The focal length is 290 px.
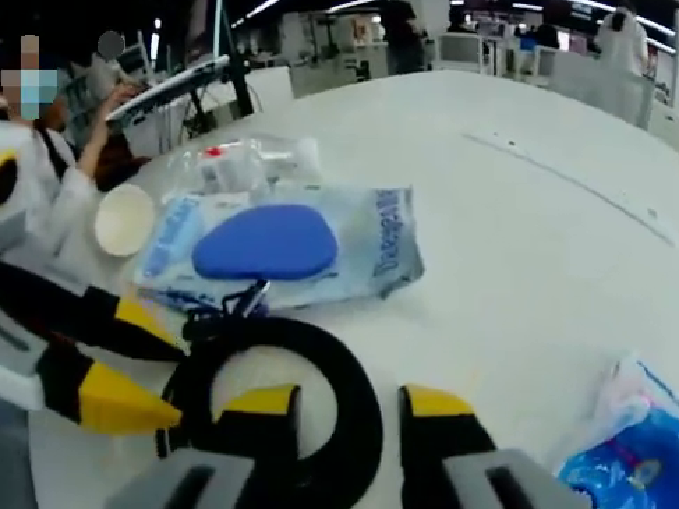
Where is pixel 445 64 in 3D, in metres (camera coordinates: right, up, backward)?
(0.969, 1.760, -2.162)

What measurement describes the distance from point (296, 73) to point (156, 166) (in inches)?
203.61

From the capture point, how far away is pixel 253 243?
0.202 m

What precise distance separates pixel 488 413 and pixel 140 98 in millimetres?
624

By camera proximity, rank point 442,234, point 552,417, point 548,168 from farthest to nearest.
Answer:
1. point 548,168
2. point 442,234
3. point 552,417

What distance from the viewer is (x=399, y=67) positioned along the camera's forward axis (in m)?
2.977

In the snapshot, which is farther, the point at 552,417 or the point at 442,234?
the point at 442,234

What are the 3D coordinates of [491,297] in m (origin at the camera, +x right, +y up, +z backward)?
(0.088, -0.025, -0.152)

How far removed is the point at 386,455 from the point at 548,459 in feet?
0.249

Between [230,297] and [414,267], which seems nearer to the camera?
[414,267]

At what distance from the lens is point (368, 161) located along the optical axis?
302 mm

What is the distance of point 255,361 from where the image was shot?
145mm

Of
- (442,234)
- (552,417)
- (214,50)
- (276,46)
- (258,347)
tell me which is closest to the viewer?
(552,417)

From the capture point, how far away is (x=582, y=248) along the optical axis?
0.538 feet

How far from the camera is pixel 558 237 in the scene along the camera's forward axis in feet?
0.579

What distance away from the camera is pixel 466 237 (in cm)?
19.2

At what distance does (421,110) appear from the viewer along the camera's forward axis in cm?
42.7

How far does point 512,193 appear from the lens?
0.225 m

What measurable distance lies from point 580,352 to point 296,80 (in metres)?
5.432

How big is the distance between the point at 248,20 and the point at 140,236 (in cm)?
572.1

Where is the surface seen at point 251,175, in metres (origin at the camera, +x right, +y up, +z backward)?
(-0.082, 0.075, -0.259)

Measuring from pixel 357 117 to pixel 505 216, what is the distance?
312 millimetres
